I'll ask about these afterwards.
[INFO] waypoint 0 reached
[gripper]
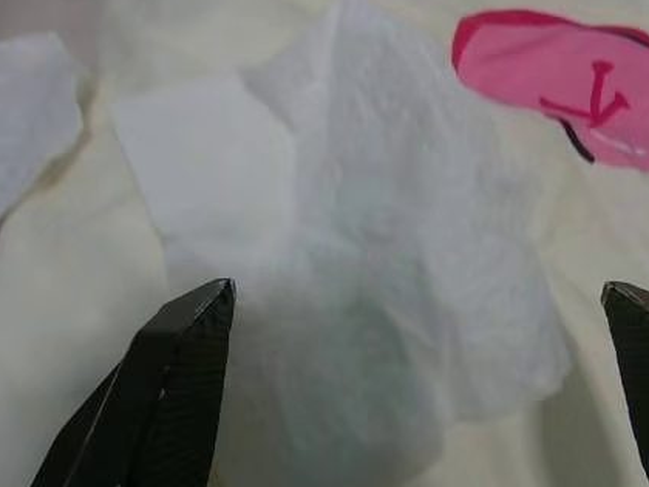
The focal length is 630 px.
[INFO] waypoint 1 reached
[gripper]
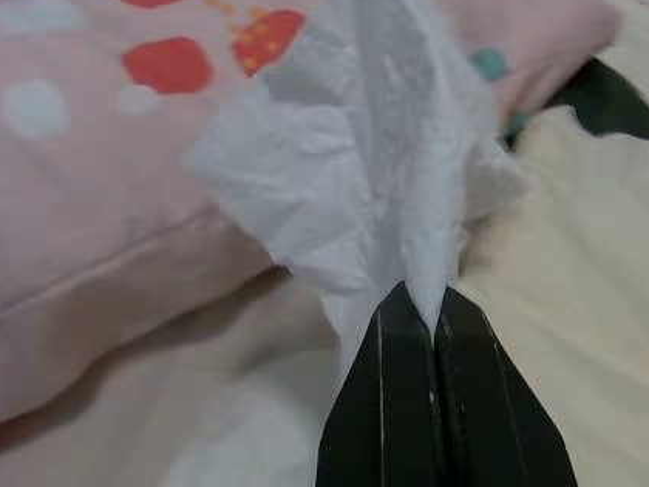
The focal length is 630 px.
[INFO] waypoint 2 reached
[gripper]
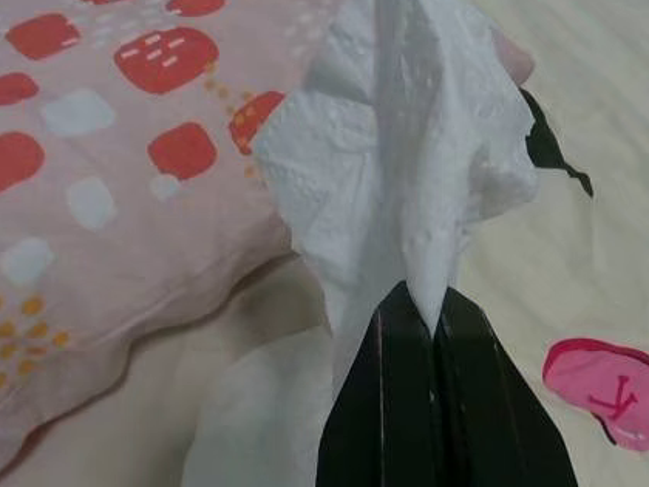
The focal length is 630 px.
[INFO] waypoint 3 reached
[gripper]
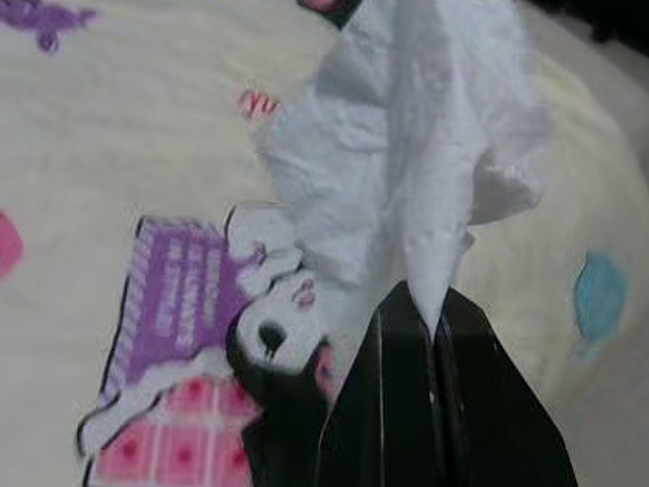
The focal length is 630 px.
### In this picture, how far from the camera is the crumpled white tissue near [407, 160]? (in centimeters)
12.7

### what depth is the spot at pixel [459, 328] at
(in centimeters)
8.6

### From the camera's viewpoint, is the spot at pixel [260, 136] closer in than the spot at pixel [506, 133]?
no

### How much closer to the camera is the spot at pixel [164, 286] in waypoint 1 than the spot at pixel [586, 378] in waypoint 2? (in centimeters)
11.4

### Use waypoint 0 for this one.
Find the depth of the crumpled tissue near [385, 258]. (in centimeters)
12.0

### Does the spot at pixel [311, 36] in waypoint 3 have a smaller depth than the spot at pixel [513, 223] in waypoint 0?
no

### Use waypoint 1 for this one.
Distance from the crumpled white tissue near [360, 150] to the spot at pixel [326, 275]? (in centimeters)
3.1

